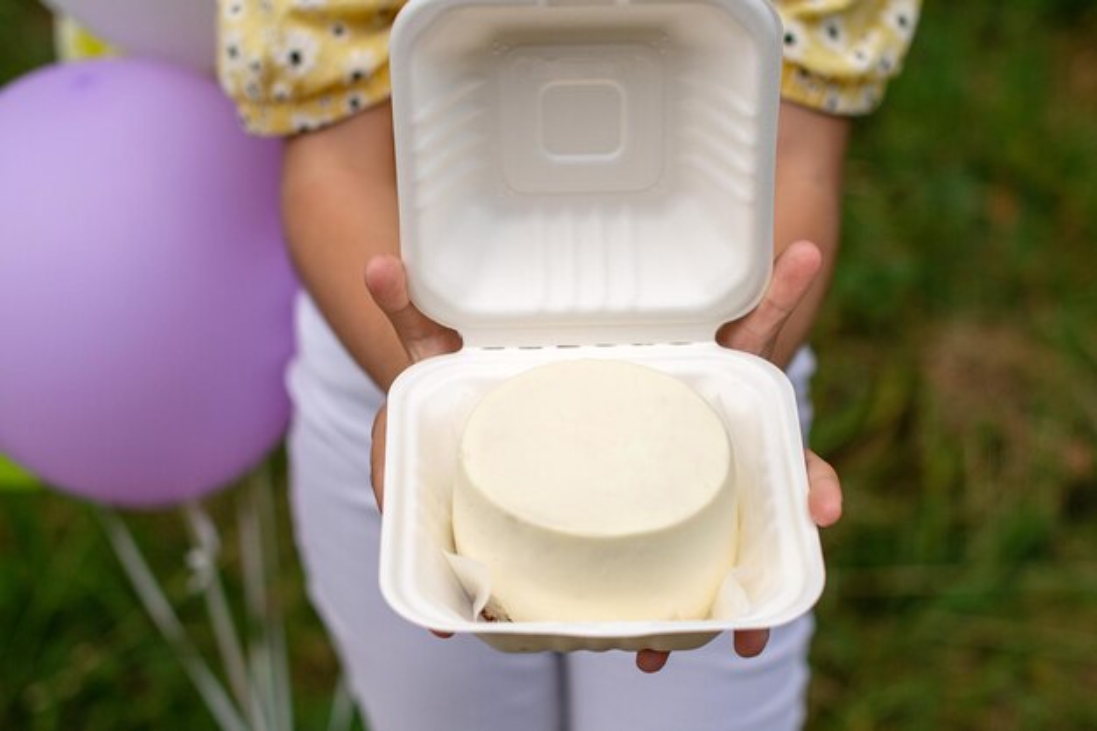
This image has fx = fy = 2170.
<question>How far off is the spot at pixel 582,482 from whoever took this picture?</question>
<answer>75.4 cm</answer>
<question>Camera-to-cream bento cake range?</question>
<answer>74.9 cm</answer>
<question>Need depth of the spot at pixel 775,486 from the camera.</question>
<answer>76.9 cm</answer>
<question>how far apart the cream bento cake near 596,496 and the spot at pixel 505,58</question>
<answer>17.2 cm</answer>
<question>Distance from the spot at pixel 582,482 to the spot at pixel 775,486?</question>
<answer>7.0 cm</answer>
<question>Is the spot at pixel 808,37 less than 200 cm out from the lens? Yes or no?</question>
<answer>yes</answer>
